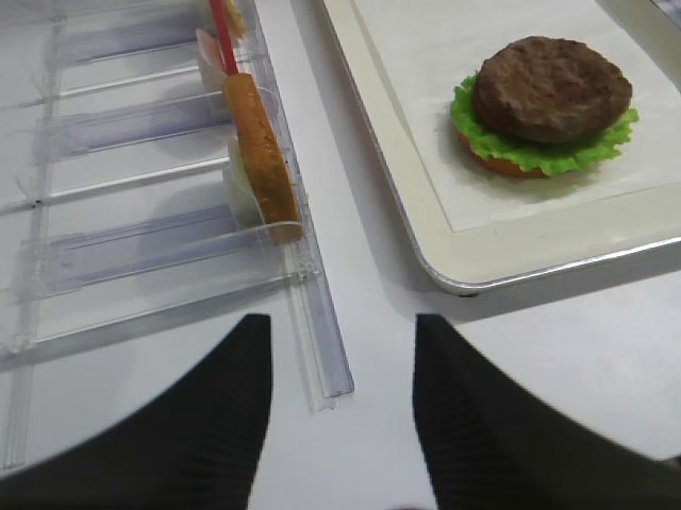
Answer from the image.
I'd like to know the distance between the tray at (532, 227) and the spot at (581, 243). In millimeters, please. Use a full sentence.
The vector from the tray at (532, 227) to the spot at (581, 243) has a length of 30 mm.
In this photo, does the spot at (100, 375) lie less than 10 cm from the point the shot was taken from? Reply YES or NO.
NO
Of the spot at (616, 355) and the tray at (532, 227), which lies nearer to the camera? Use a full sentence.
Of the spot at (616, 355) and the tray at (532, 227), the lower depth value goes to the spot at (616, 355).
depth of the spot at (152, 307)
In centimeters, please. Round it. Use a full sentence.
Relative to the camera, the spot at (152, 307) sits at a depth of 31 cm.
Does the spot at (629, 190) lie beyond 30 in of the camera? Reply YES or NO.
NO
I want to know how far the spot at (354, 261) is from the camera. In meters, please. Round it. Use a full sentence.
The camera is separated from the spot at (354, 261) by 0.32 m.
